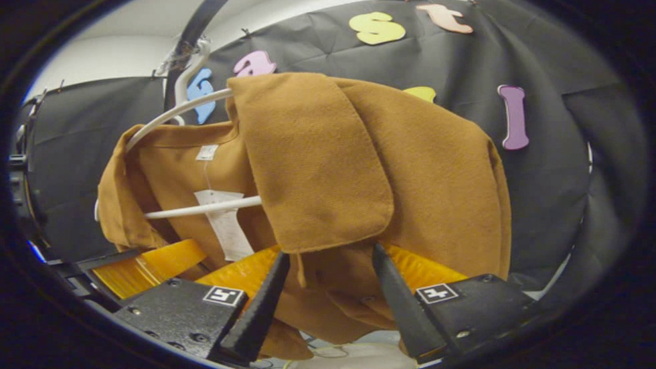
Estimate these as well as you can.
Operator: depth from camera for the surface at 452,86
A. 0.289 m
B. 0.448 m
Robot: B
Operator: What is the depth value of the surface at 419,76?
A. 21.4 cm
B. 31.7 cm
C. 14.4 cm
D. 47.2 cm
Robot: D
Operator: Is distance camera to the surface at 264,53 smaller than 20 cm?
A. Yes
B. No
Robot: B
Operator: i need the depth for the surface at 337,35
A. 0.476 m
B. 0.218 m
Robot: A
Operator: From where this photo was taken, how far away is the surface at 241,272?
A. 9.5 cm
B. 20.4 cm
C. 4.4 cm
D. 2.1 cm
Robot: A
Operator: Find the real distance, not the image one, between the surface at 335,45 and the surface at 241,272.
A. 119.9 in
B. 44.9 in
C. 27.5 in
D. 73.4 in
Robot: C
